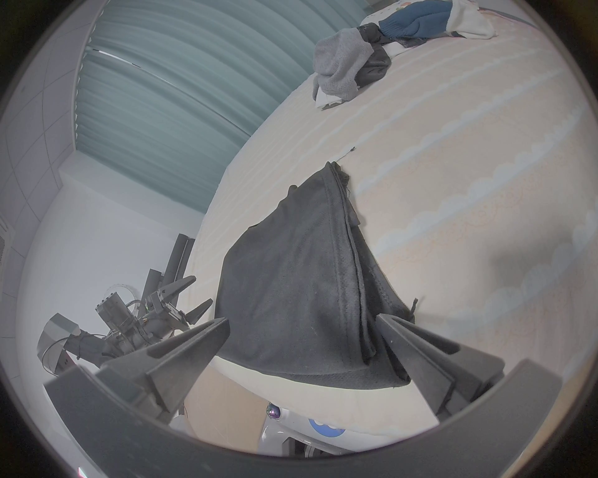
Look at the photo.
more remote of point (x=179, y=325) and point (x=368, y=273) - point (x=179, y=325)
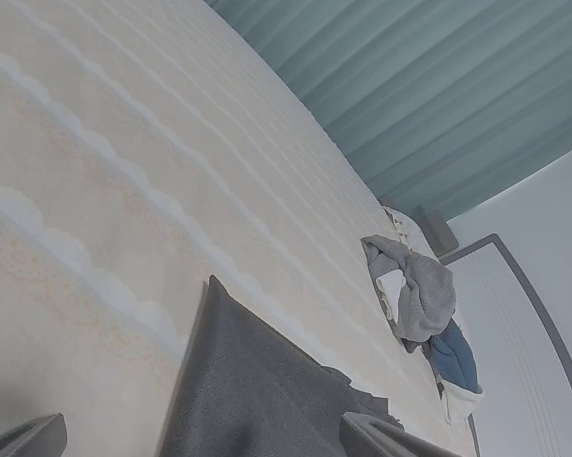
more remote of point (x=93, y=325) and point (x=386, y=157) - point (x=386, y=157)
